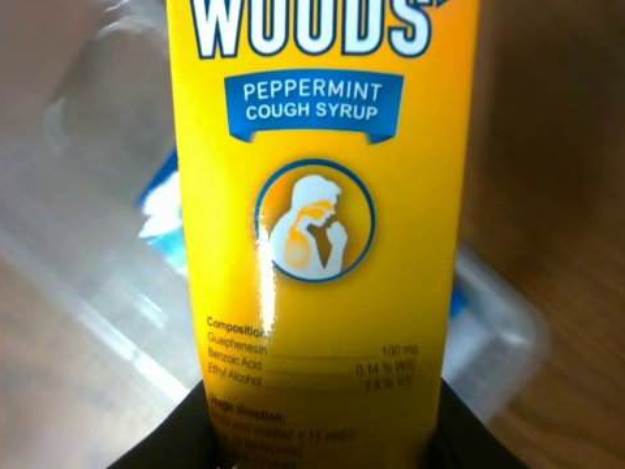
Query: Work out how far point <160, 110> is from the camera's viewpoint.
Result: Around 28.1 cm.
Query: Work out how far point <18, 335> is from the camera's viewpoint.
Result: Around 31.8 cm.
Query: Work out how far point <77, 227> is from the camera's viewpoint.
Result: Around 30.0 cm.
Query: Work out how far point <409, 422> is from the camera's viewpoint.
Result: Around 6.4 cm.
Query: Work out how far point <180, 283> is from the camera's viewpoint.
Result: Around 29.5 cm.
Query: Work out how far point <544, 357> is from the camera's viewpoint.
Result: Around 26.7 cm.
